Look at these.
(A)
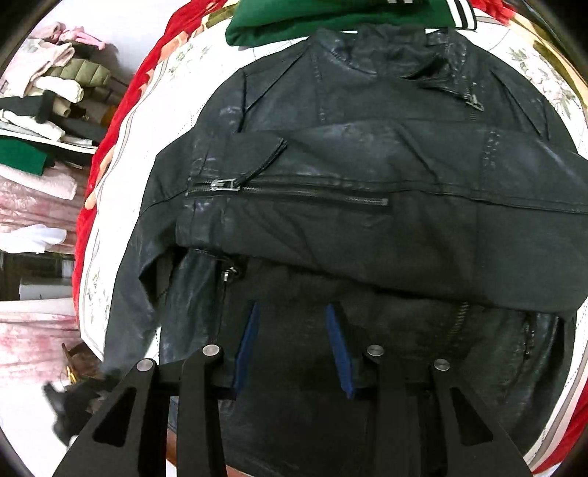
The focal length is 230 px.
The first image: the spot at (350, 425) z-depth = 4 inches
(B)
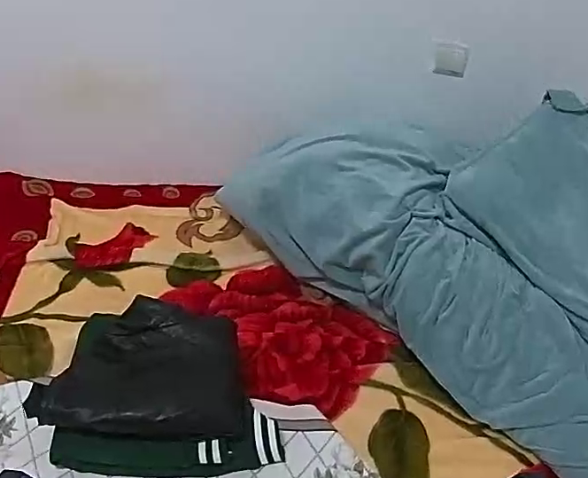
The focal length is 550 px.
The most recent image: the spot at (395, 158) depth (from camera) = 43 inches
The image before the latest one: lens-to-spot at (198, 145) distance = 8 inches
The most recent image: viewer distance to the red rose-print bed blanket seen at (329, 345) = 41 inches
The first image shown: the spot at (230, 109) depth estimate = 8 inches
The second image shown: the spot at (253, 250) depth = 50 inches
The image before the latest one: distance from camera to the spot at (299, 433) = 5 inches
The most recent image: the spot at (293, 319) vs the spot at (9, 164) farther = The spot at (9, 164)
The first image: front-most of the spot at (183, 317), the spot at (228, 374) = The spot at (228, 374)
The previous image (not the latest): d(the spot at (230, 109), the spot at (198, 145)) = 2 inches
